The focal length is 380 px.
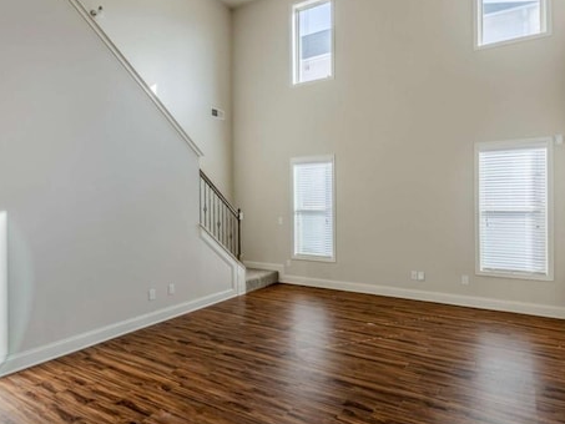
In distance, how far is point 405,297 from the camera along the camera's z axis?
19.2ft

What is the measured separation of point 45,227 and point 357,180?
4413 mm

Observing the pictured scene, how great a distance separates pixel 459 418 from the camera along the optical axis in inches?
102

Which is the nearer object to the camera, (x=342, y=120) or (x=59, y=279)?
(x=59, y=279)

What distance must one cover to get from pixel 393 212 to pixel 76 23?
4752 mm

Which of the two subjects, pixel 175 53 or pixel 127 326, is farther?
pixel 175 53

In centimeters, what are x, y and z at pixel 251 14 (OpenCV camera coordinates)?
(-61, -384, 738)

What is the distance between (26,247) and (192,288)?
2219mm

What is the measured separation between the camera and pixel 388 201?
235 inches

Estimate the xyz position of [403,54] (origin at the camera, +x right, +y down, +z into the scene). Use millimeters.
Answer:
(1821, -2382, 5781)

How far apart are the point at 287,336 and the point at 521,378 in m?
2.16

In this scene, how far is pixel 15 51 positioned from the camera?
3.34 meters

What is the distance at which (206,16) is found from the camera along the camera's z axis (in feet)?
23.2

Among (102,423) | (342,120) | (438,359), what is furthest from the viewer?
(342,120)

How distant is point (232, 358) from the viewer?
3614 mm

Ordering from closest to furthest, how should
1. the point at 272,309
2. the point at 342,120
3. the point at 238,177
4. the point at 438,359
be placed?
the point at 438,359, the point at 272,309, the point at 342,120, the point at 238,177

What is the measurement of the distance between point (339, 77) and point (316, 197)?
204cm

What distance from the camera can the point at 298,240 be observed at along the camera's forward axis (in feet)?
22.6

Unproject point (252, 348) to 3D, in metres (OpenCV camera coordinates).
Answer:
(-0.30, 1.38, 3.87)

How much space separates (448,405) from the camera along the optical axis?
2744mm

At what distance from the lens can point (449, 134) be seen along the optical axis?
5.47 m

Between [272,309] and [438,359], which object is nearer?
[438,359]

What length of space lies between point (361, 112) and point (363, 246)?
2155 mm
